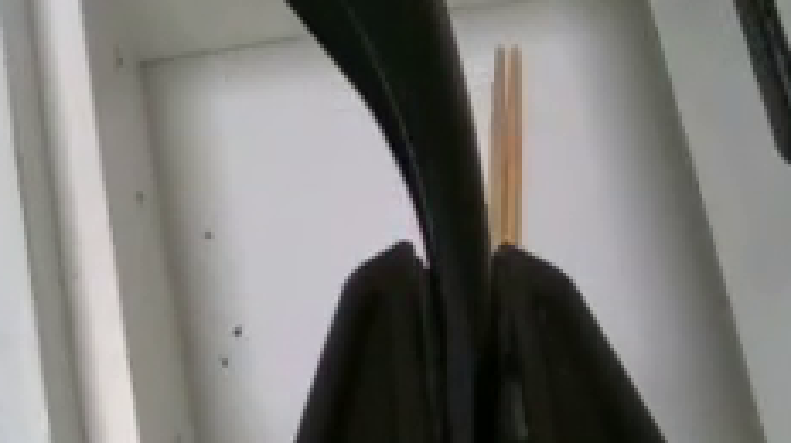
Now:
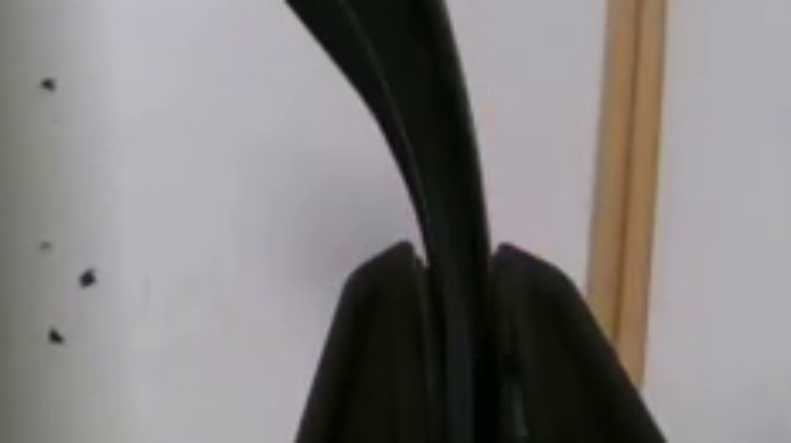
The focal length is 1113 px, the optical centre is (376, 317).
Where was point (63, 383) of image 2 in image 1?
[229, 389]
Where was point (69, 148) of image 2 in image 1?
[222, 265]
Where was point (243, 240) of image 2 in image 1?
[313, 305]
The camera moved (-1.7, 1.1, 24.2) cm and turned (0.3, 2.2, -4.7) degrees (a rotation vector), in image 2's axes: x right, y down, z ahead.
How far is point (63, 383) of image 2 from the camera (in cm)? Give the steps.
Match in image 1: (229, 389)
Lens distortion: small
Without the rotation = (229, 389) rotated by (-0.3, -2.2, 4.7) degrees = (180, 381)
Parallax in x = 180 - 63 = 117 px
Pixels from centre = 180 - 376 = -196 px
Depth = (focal length * move right - pixels from centre * move ahead) / parallax = (1113 * (-1.7) - (-196) * 24.2) / 117 = (-1892.1 - (-4743.2)) / 117 = 2851.1 / 117 = 24.4 cm
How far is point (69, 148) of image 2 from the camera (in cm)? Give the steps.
Match in image 1: (222, 265)
Lens distortion: small
Without the rotation = (222, 265) rotated by (-0.3, -2.2, 4.7) degrees = (183, 256)
Parallax in x = 183 - 69 = 114 px
Pixels from centre = 183 - 376 = -193 px
Depth = (focal length * move right - pixels from centre * move ahead) / parallax = (1113 * (-1.7) - (-193) * 24.2) / 114 = (-1892.1 - (-4670.6)) / 114 = 2778.5 / 114 = 24.4 cm
